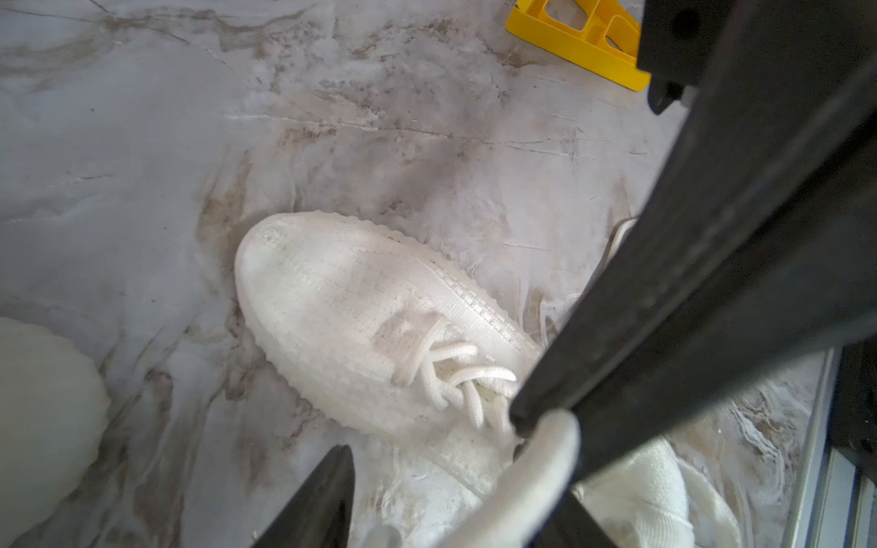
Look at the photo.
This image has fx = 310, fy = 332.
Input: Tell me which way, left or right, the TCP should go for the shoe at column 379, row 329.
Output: left
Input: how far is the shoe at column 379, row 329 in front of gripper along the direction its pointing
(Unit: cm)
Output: about 4.0cm
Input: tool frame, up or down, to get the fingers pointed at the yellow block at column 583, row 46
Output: up
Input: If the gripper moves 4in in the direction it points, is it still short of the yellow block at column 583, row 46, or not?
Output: yes
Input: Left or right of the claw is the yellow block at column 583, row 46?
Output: right
